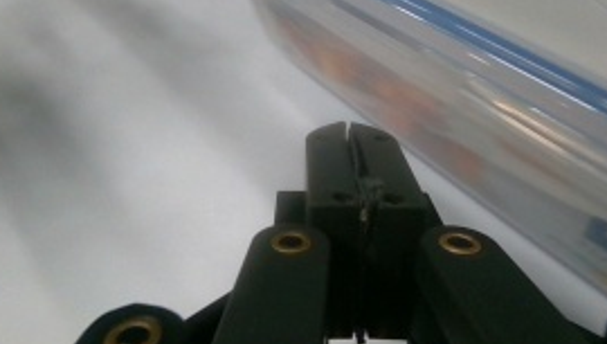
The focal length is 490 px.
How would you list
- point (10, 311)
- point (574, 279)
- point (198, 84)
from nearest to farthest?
point (574, 279)
point (10, 311)
point (198, 84)

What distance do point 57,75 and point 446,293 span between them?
0.839ft

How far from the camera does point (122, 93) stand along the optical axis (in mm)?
238

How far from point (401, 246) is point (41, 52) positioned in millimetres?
270

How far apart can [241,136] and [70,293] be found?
88mm

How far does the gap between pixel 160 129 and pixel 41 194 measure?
0.193 ft

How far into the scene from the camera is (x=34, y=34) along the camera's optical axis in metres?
0.287

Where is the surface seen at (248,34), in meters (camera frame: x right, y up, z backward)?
(-0.027, 0.069, -0.240)

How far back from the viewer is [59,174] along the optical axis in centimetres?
21.8

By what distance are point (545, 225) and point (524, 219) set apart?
0.011 metres

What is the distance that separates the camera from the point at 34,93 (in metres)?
0.256

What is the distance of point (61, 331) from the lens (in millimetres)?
174

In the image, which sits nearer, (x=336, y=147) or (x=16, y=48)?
(x=336, y=147)

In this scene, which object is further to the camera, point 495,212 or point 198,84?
point 198,84

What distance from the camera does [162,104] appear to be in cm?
22.7

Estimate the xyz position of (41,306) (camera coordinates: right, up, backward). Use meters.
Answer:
(-0.097, -0.050, -0.182)

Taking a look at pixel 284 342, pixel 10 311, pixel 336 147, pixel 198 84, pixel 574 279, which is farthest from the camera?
pixel 198 84

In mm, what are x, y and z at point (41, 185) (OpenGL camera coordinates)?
(-117, -6, -217)

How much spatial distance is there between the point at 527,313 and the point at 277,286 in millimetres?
31

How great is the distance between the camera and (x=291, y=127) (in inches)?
7.90

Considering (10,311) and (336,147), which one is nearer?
(336,147)

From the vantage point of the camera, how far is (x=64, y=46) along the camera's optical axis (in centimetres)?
27.4

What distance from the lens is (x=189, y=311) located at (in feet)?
0.547
